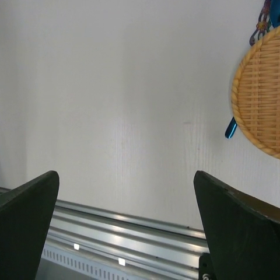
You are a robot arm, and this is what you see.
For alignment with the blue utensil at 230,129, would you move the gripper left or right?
Right
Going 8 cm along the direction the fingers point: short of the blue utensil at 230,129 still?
Yes
